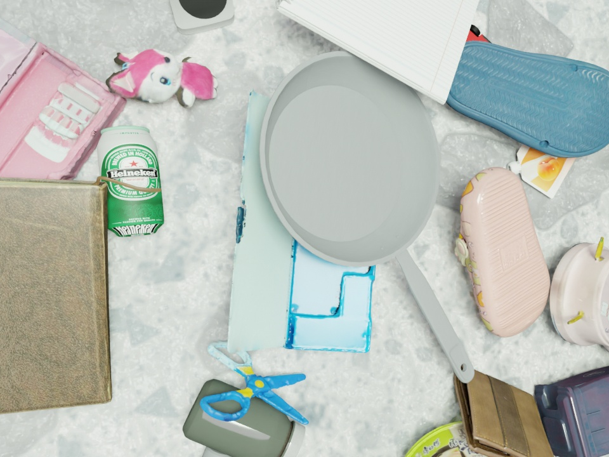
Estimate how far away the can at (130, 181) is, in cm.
55.8
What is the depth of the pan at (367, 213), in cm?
57.5
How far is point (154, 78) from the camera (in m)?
0.544
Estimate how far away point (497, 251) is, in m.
0.583
